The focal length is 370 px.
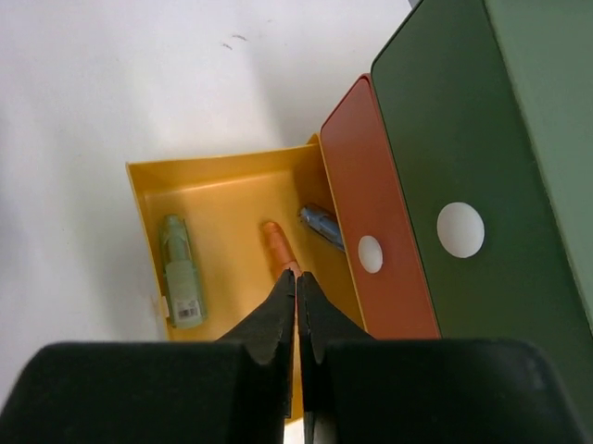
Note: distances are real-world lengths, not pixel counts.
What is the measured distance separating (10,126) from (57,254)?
10.1 centimetres

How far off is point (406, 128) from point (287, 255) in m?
0.160

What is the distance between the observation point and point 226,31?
334 mm

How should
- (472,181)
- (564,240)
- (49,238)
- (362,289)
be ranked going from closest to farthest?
1. (564,240)
2. (472,181)
3. (362,289)
4. (49,238)

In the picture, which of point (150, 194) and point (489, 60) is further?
point (150, 194)

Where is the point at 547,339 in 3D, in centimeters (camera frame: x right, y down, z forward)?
(8.1, 3.7, 11.9)

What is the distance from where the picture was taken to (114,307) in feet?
0.853

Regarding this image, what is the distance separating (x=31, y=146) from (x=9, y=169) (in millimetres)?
22

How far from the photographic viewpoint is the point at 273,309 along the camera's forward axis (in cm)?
10.1

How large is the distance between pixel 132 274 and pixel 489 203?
0.791ft

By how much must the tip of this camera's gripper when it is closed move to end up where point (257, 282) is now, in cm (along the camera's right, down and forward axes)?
(-3.4, 2.4, 14.5)

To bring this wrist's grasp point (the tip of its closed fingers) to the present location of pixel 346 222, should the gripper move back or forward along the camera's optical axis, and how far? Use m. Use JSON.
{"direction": "forward", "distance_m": 0.087}

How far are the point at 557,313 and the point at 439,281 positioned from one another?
0.171 feet

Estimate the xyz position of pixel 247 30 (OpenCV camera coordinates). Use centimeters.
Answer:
(-5.2, -18.6, 34.1)

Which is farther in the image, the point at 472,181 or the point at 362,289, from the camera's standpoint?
the point at 362,289

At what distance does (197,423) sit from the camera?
0.029 m

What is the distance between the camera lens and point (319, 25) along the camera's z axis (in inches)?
14.54

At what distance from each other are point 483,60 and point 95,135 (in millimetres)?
271

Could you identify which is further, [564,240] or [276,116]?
[276,116]

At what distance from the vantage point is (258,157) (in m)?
0.265

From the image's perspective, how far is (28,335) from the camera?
0.240 metres

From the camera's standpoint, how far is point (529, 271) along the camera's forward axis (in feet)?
0.398

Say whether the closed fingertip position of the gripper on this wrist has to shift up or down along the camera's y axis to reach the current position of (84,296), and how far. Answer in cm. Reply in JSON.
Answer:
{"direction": "down", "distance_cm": 2.8}

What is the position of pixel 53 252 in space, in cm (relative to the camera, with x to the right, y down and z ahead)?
(-17.6, 1.9, 25.4)

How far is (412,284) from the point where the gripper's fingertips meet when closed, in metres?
0.067

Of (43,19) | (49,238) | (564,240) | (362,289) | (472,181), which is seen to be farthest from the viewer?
(43,19)

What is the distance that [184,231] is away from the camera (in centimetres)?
27.6
